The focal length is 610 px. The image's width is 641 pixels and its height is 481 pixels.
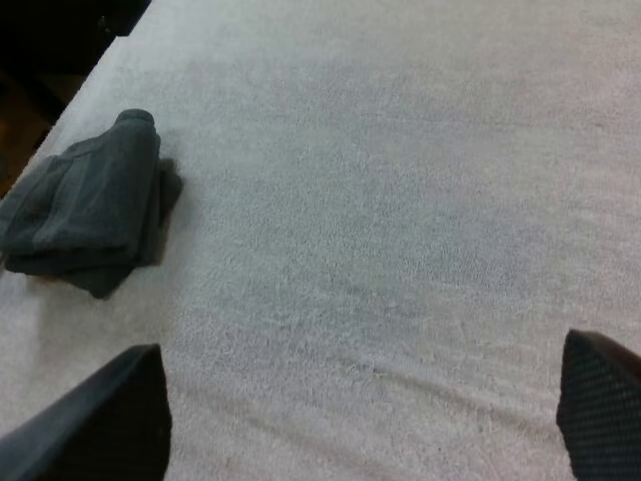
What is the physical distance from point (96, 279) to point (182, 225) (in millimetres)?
97

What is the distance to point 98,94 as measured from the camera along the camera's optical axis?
786 mm

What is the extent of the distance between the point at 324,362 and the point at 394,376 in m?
0.060

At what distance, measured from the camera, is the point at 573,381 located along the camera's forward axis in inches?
4.30

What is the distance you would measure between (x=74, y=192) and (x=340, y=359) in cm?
32.5

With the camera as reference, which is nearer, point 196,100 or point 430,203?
point 430,203

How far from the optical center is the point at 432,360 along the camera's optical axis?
46.0 cm

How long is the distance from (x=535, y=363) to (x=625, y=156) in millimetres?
186

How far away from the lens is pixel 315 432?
1.522 feet

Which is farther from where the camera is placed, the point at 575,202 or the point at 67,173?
the point at 67,173

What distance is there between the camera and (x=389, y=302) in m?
0.497

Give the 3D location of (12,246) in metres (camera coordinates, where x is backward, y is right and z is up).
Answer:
(-0.584, -0.299, 0.004)

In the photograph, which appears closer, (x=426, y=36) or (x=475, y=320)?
(x=475, y=320)

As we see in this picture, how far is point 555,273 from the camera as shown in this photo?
0.461 metres

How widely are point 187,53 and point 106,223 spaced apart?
28.8 cm

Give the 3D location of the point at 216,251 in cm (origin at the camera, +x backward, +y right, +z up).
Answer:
(-58.7, -10.7, -0.1)

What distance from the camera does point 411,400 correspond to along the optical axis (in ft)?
1.480

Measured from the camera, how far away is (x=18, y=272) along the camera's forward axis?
2.001 feet

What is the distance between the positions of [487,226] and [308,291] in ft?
0.522

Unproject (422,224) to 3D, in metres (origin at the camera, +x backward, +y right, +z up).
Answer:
(-0.522, 0.081, 0.021)

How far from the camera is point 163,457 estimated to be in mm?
105
